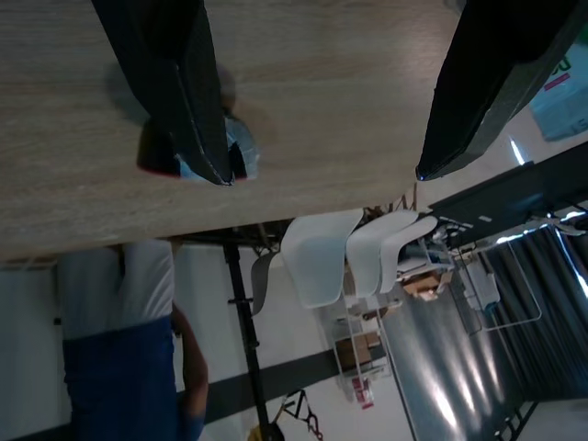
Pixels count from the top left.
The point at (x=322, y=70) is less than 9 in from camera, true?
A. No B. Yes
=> A
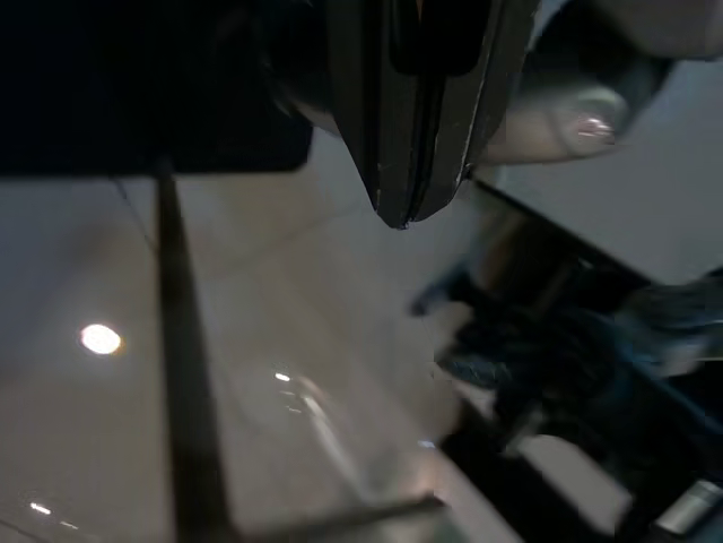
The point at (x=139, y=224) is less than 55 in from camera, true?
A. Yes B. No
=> A
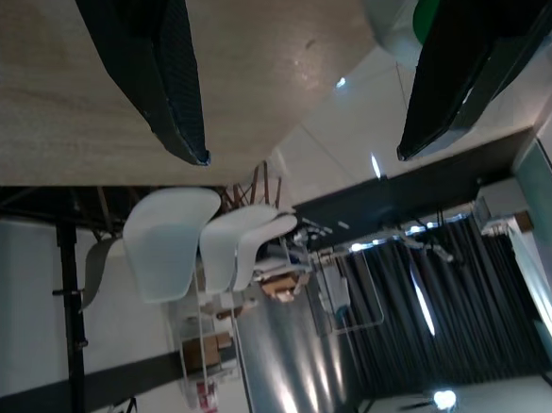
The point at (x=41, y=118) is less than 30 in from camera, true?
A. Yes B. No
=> A
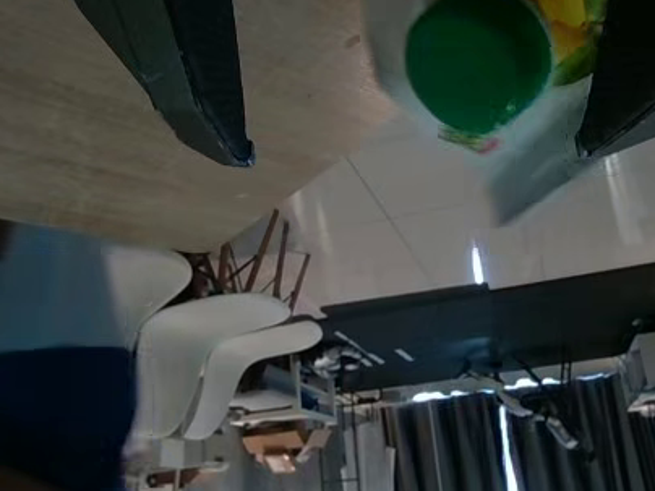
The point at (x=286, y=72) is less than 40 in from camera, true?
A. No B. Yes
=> B
